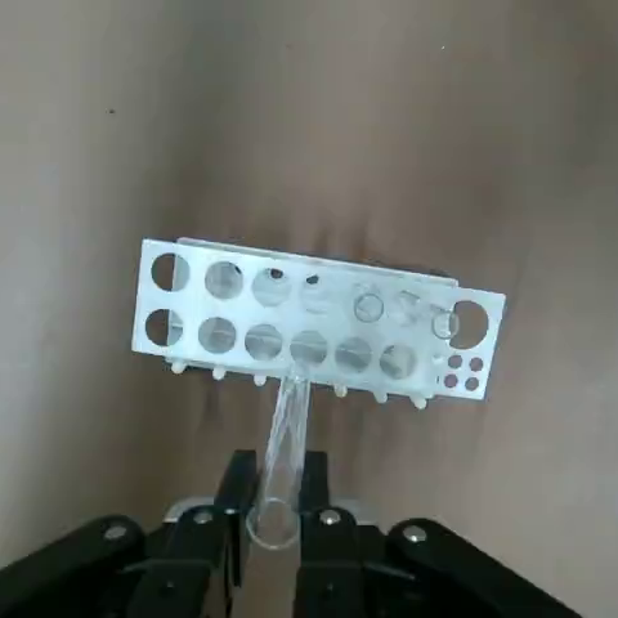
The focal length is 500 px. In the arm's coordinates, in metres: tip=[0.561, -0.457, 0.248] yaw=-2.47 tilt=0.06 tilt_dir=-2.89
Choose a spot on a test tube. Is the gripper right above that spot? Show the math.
Test tube: pixel (273, 522)
Spot straight below the gripper: (282, 477)
Gap right in the image ~ -0.002 m
Gap up in the image ~ 0.003 m
Image right, in the arm's axes = (cos(yaw), sin(yaw)) = (cos(-2.47), sin(-2.47)) = (-0.783, -0.622)
Image up, in the arm's axes = (-sin(yaw), cos(yaw)) = (0.622, -0.783)
Move = gap right * image right + gap up * image up = -0.002 * (-0.783, -0.622) + 0.003 * (0.622, -0.783) = (0.003, -0.001) m
Goal = tip + move = (0.561, -0.457) + (0.003, -0.001) = (0.564, -0.458) m
Distance to move = sqrt(0.003**2 + (-0.001)**2) = 0.003 m
Lined up (within 0.02 m)? 0.003 < 0.02, so yes
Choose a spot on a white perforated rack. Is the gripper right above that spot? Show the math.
White perforated rack: pixel (242, 309)
Spot straight below the gripper: (282, 477)
Gap right in the image ~ -0.025 m
Gap up in the image ~ 0.033 m
Image right, in the arm's axes = (cos(yaw), sin(yaw)) = (cos(-2.47), sin(-2.47)) = (-0.783, -0.622)
Image up, in the arm's axes = (-sin(yaw), cos(yaw)) = (0.622, -0.783)
Move = gap right * image right + gap up * image up = -0.025 * (-0.783, -0.622) + 0.033 * (0.622, -0.783) = (0.040, -0.010) m
Goal = tip + move = (0.561, -0.457) + (0.040, -0.010) = (0.601, -0.467) m
Distance to move = sqrt(0.040**2 + (-0.010)**2) = 0.041 m
Lined up (within 0.02 m)? 0.041 >= 0.02, so no
